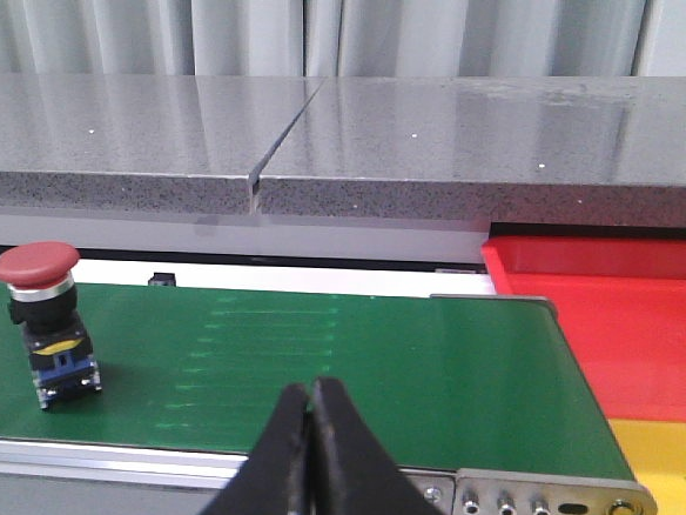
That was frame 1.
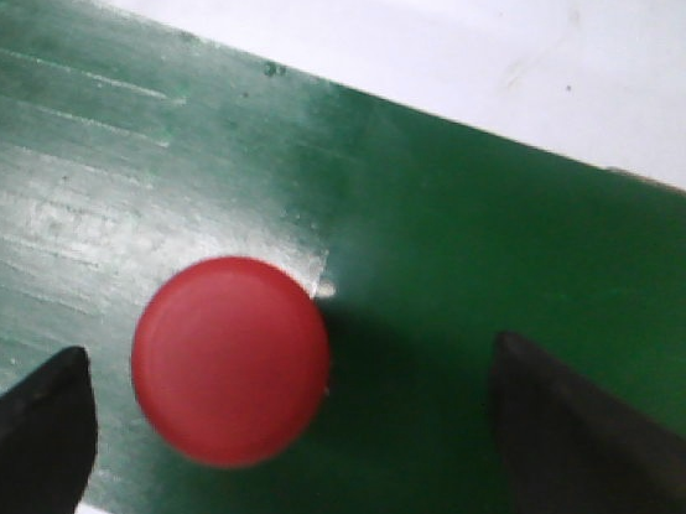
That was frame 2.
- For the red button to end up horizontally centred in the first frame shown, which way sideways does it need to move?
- Right.
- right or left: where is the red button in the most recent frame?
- Left.
